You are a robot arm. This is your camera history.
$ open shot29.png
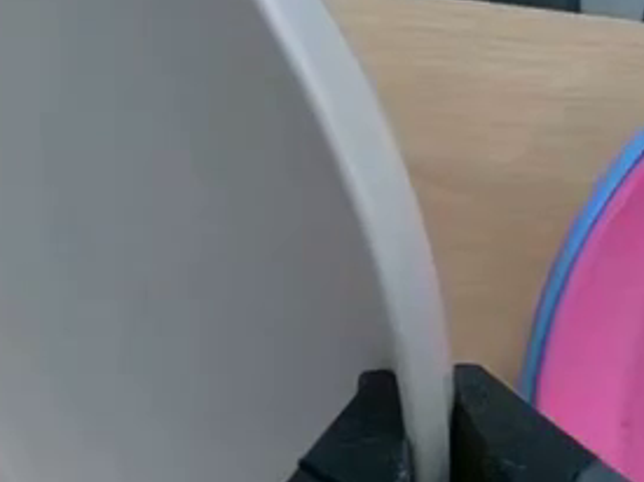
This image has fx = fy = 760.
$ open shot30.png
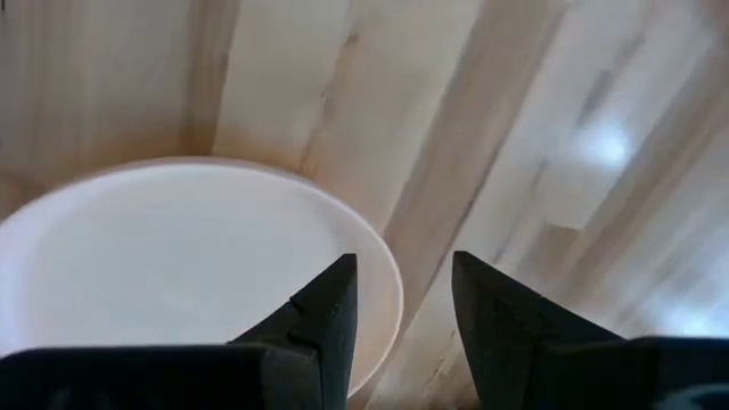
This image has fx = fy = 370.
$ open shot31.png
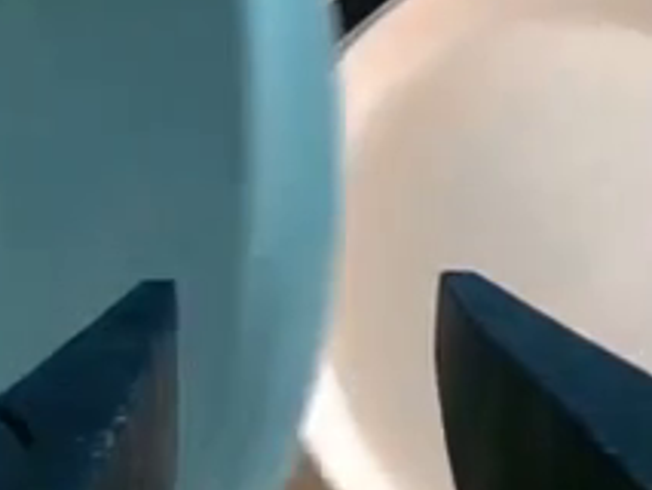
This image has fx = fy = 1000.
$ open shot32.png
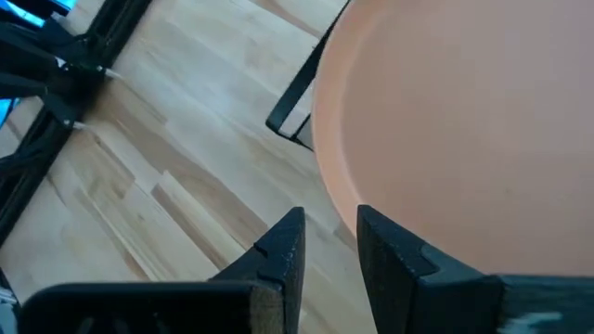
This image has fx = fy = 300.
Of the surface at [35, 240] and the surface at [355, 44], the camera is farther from the surface at [35, 240].
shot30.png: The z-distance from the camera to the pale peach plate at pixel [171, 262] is 17 cm.
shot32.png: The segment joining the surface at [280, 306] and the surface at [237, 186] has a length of 35 cm.
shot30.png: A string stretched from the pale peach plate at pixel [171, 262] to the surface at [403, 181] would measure 12 cm.
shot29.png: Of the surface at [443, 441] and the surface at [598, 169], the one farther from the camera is the surface at [598, 169].
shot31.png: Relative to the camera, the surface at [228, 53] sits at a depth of 16 cm.
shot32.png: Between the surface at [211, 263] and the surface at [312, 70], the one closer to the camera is the surface at [312, 70].
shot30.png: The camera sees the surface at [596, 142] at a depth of 20 cm.
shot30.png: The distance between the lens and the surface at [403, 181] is 18 cm.
